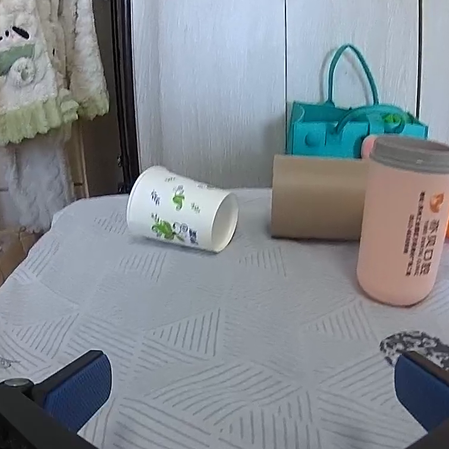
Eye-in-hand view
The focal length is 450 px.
the teal felt bag depth estimate - 0.84 m
the white cup aperture needed - 0.06 m
real distance the teal felt bag near 323,129 to the white cup near 178,210 - 0.55 m
the white cup length - 0.10 m
